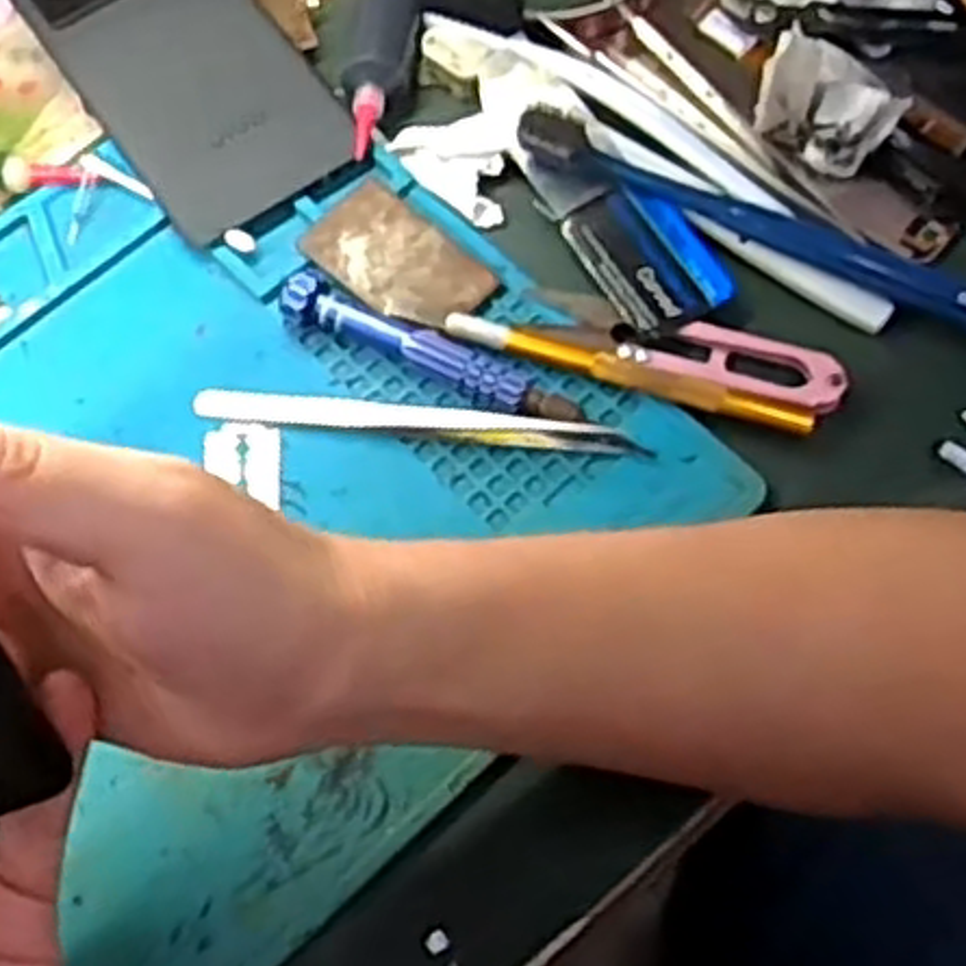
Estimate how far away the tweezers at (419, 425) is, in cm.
41.7
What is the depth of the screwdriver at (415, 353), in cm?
42.1
